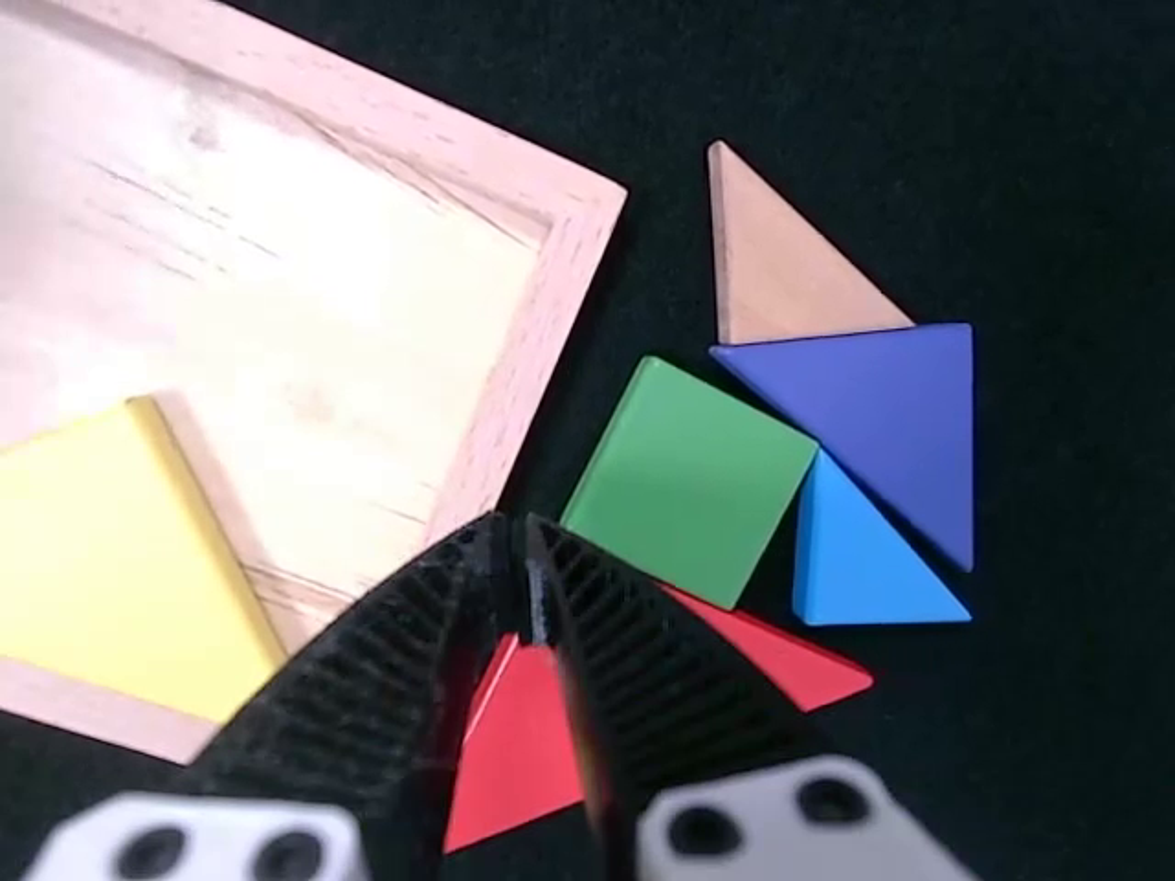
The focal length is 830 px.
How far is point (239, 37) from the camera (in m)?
0.136
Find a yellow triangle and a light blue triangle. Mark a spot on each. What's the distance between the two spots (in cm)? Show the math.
Yellow triangle: pixel (129, 597), depth ≈ 14.3 cm
Light blue triangle: pixel (858, 573), depth ≈ 16.2 cm
Gap across the image ≈ 13.1 cm
Depth gap = 16.2 − 14.3 = 1.9 cm
Total distance = √(gap across the image² + depth gap²) = √(13.1² + 1.9²) = 13.2 cm
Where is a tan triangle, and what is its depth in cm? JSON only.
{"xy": [790, 285], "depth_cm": 15.5}
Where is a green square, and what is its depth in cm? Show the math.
Pixel: (687, 487)
Edges: (601, 439), (774, 529)
Apparent size = √((774 − 601)² + (529 − 439)²) = 195 px
True size ≈ 3.7 cm
Distance = focal length × true size ÷ apparent size = 830 × 3.7 ÷ 195 = 15.7 cm
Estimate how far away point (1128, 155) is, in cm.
16.3
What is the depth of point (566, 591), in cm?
11.5
